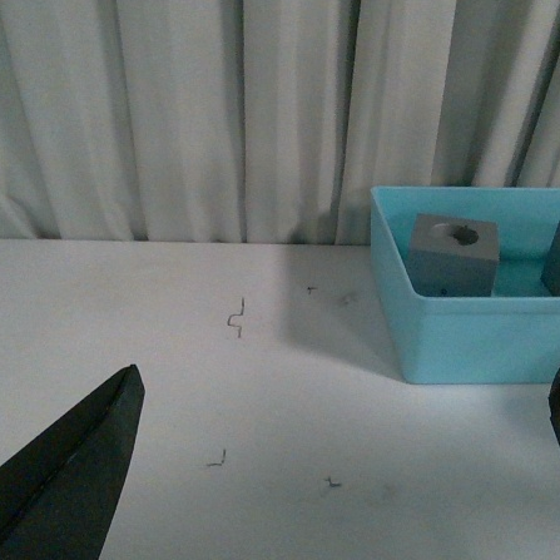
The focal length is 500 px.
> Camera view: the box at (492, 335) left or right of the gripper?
Right.
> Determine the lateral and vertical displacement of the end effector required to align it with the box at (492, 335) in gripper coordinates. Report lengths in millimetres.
Right 163 mm and down 192 mm.
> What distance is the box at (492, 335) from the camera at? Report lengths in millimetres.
422 mm.
